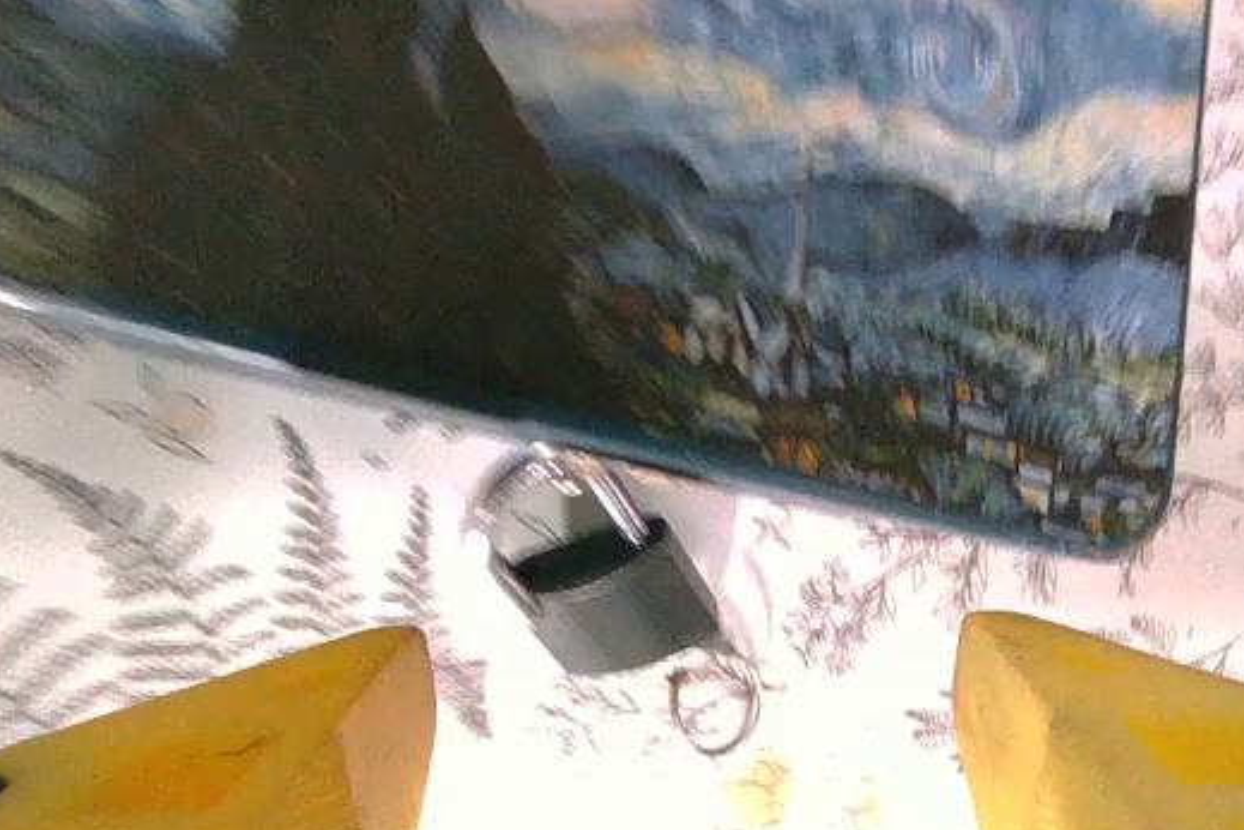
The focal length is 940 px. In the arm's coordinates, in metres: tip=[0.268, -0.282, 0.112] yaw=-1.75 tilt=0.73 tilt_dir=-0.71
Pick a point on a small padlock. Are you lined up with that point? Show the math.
Small padlock: at (612, 598)
Where the gripper would land, going straight down: (499, 581)
Gap right in the picture ≈ 0.016 m
Gap up in the picture ≈ -0.002 m
Picture right, in the arm's axes = (cos(yaw), sin(yaw)) = (cos(-1.75), sin(-1.75)) = (-0.178, -0.984)
Picture up, in the arm's axes = (-sin(yaw), cos(yaw)) = (0.984, -0.178)
Move = gap right × picture right + gap up × picture up = 0.016 × (-0.178, -0.984) + (-0.002) × (0.984, -0.178) = (-0.005, -0.015) m
Goal = tip + move = (0.268, -0.282) + (-0.005, -0.015) = (0.263, -0.297) m
Length of the move = √((-0.005)² + (-0.015)²) = 0.016 m
Lined up (within 0.02 m)? 0.016 < 0.02, so yes
